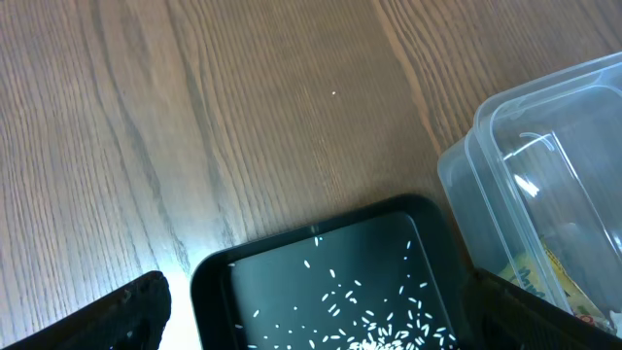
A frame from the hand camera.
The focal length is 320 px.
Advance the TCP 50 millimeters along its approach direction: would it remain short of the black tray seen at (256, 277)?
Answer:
yep
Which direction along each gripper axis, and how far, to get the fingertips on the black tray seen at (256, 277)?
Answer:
Move the gripper 5 centimeters left, 12 centimeters down and 12 centimeters forward.
